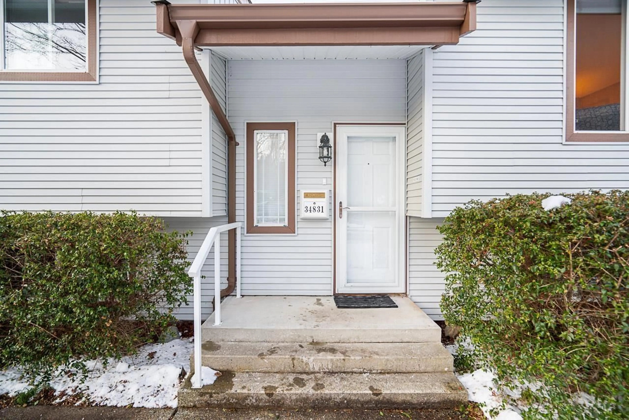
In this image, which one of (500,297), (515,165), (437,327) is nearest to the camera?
(500,297)

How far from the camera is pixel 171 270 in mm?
2697

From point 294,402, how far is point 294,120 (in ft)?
9.78

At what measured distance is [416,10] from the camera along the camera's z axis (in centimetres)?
256

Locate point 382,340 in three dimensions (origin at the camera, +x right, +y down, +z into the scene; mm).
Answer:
(629, 1202, 2666)

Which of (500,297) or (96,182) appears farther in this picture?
(96,182)

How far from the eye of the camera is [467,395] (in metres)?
2.27

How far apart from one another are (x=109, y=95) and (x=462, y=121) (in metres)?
3.86

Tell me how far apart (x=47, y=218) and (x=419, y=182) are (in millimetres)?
3644

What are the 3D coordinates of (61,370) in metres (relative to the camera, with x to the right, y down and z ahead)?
(-2.29, 1.45, 2.62)

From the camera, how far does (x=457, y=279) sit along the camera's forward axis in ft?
8.52

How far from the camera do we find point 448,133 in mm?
3158

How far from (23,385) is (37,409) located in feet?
1.29

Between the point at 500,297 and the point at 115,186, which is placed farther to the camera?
the point at 115,186

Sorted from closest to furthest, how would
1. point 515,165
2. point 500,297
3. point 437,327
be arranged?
point 500,297
point 437,327
point 515,165

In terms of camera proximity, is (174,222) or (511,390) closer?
(511,390)

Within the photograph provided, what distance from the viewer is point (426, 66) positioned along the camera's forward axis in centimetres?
311

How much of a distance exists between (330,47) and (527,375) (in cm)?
322

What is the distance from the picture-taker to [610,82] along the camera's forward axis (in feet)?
10.7

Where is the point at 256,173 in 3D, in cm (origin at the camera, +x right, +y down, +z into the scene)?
(-75, -47, 374)

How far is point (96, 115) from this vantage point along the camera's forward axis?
3.15 m

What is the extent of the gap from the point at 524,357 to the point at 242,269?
9.62 feet

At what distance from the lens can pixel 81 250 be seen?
233cm
